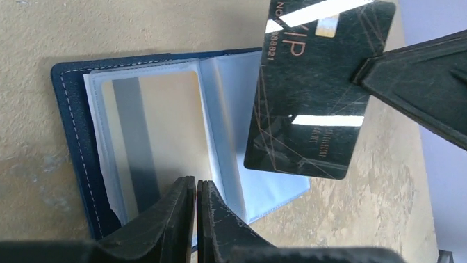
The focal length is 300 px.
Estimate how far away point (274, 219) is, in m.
0.214
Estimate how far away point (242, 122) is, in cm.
16.6
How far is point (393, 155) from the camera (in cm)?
39.1
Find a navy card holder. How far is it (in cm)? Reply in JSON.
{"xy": [73, 141], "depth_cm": 12.2}
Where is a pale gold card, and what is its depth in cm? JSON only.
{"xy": [156, 126], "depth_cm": 13.9}
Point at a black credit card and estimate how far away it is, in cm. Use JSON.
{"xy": [318, 85], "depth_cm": 13.9}
